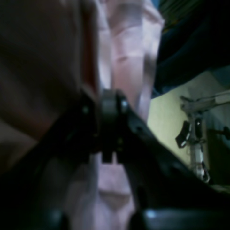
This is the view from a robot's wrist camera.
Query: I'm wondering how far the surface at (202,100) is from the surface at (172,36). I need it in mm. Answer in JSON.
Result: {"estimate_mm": 1523}
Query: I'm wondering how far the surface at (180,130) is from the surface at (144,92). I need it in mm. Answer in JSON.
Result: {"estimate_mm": 1966}
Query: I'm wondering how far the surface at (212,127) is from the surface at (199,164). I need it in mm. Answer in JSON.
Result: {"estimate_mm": 891}
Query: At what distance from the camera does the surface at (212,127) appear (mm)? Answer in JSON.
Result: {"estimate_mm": 2572}
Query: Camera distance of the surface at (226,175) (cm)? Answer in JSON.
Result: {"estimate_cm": 245.4}
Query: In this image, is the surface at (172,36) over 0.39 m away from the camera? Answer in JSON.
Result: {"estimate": true}
